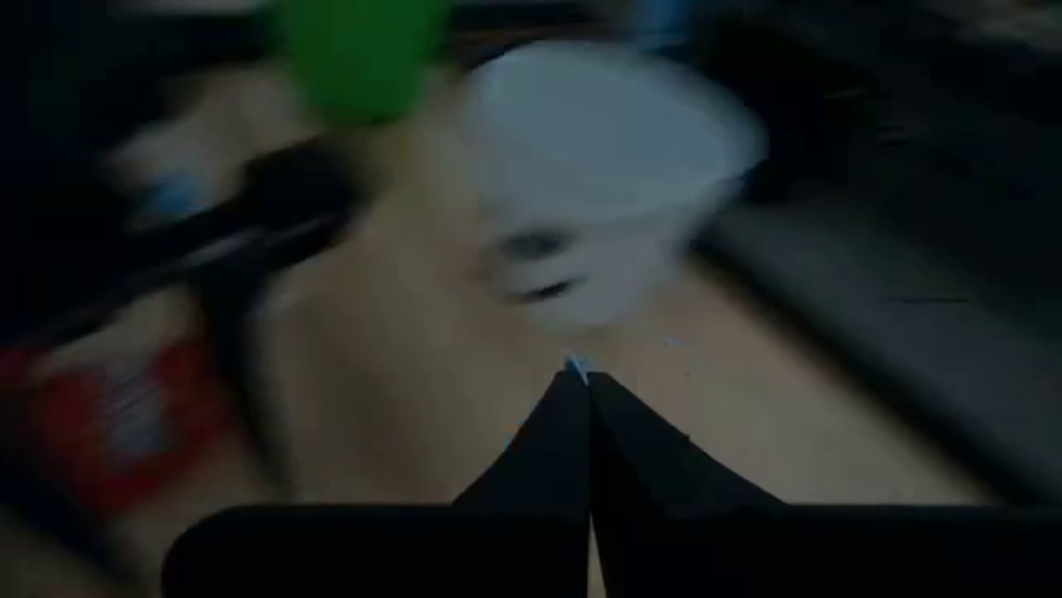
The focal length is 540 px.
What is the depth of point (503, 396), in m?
0.282
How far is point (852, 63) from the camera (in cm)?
226.8
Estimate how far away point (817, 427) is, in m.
0.309
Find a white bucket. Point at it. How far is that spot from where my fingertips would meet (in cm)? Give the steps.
Where the fingertips would meet: pixel (587, 395), depth: about 10.9 cm
White bucket: pixel (618, 150), depth: about 35.1 cm
Forward = object depth - fingertip depth = 35.1 - 10.9 = 24.2 cm
Right of the fingertips: about 4.3 cm
Down from the fingertips: about -11.8 cm
Distance = sqrt(forward^2 + right^2 + down^2) = sqrt(24.2^2 + 4.3^2 + (-11.8)^2) = 27.3 cm
